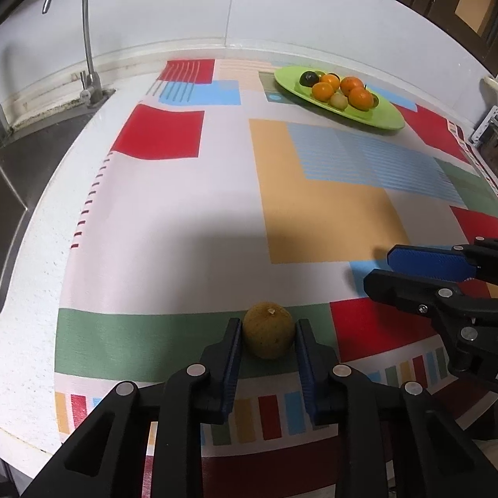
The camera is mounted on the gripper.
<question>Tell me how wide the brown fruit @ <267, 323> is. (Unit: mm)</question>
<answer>24 mm.</answer>
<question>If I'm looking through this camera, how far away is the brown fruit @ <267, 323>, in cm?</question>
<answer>11 cm.</answer>
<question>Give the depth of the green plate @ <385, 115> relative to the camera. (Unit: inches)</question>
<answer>12 in.</answer>
